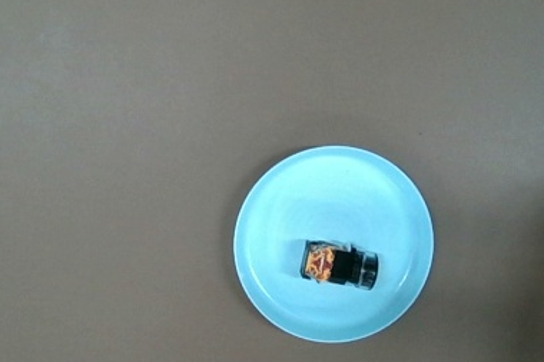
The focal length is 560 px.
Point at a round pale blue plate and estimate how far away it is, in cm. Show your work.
Pixel: (344, 195)
Endpoints: (234, 243), (433, 243)
Span in pixels = 433 − 234 = 199 px
Real span ≈ 18.6 cm
Depth = focal length × real span ÷ span in pixels = 560 × 18.6 ÷ 199 = 52.3 cm
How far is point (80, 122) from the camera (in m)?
0.526
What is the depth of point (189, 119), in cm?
52.5
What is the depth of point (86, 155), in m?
0.528
